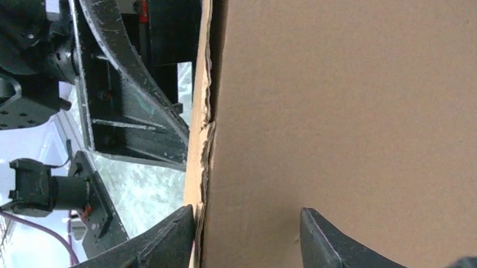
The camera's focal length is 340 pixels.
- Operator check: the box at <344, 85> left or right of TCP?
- right
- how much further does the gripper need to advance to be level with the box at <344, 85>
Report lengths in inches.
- 2.1 in
